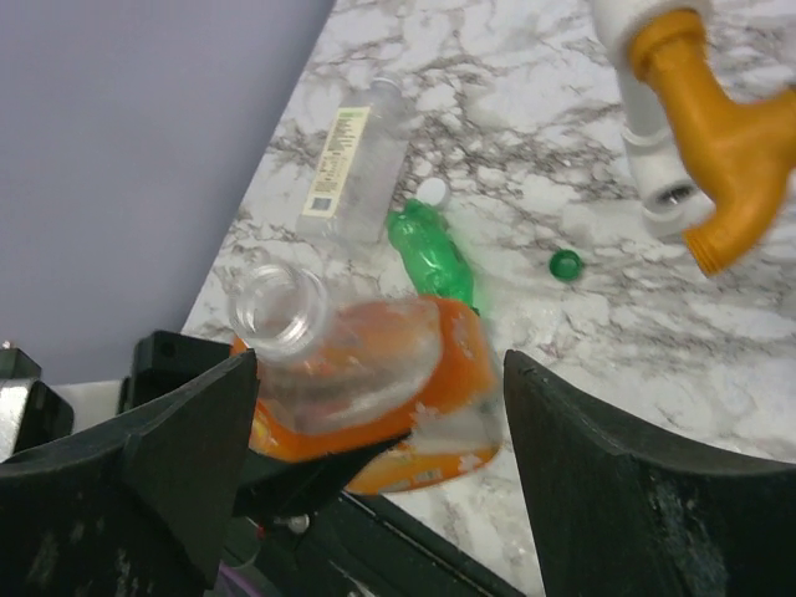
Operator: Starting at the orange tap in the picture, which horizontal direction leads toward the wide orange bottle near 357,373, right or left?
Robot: Left
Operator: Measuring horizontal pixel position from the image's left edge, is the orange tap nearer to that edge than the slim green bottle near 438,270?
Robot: No
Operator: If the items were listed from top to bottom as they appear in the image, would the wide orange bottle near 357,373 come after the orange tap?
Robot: Yes
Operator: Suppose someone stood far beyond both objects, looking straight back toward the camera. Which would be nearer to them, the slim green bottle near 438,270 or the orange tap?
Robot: The slim green bottle
